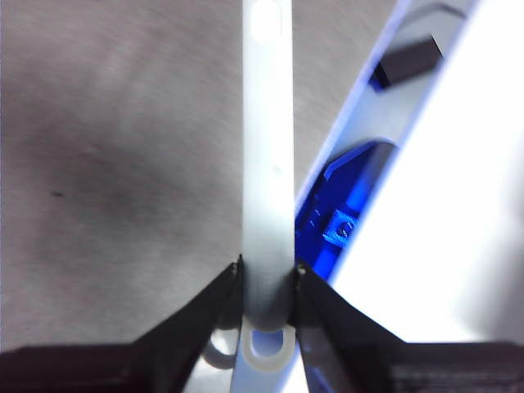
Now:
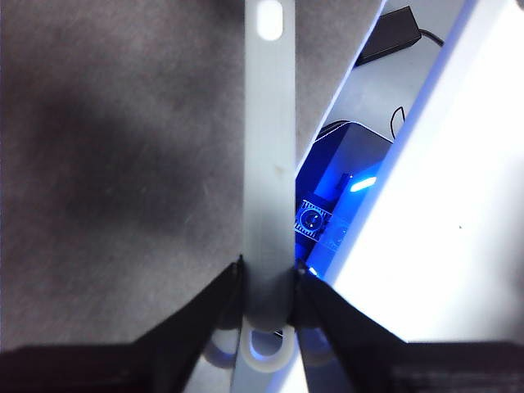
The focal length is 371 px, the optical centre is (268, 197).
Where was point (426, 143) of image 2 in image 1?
[441, 104]
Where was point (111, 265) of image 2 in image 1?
[192, 200]
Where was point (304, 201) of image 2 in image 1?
[336, 211]
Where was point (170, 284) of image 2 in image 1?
[237, 215]
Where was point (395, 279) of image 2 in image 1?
[421, 213]
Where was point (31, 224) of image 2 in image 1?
[134, 169]
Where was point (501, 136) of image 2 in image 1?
[505, 97]
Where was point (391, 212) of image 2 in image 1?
[415, 159]
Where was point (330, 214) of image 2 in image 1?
hidden
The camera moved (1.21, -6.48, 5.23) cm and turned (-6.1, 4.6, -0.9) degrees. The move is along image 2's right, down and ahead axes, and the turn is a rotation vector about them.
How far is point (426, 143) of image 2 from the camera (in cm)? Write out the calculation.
Match in image 1: (441, 104)
Lens distortion: small
Corrected for the turn = (441, 104) rotated by (6.1, -4.6, 0.9) degrees = (413, 67)
Shift in y = 67 - 143 = -76 px
Pixels from centre = 67 - 197 = -130 px
Depth = (focal length × move down - pixels from centre × move ahead) / shift = (371 × (-6.48) - (-130) × 5.23) / (-76) = (-2404.08 - (-679.9)) / (-76) = -1724.18 / (-76) = 22.7 cm
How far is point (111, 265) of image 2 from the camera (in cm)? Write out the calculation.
Match in image 1: (192, 200)
Lens distortion: small
Corrected for the turn = (192, 200) rotated by (6.1, -4.6, 0.9) degrees = (160, 159)
Shift in y = 159 - 265 = -106 px
Pixels from centre = 159 - 197 = -38 px
Depth = (focal length × move down - pixels from centre × move ahead) / shift = (371 × (-6.48) - (-38) × 5.23) / (-106) = (-2404.08 - (-198.74)) / (-106) = -2205.34 / (-106) = 20.8 cm
